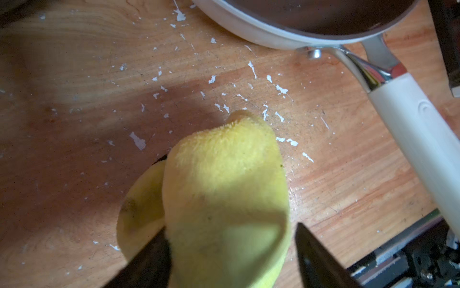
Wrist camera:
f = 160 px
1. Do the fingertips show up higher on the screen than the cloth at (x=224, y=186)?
no
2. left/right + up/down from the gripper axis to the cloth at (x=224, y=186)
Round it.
0 cm left; 3 cm up
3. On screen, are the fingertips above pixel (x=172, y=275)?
yes
